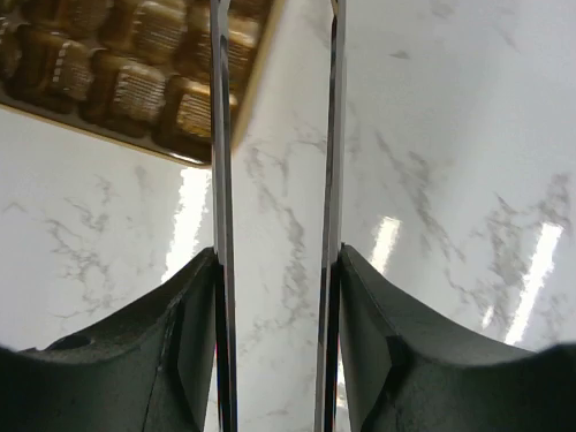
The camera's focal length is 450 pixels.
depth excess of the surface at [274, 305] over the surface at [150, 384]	274 millimeters
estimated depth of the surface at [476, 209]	333 millimeters
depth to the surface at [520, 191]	331 millimeters
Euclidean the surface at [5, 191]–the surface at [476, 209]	338 millimeters
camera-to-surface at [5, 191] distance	313 millimeters
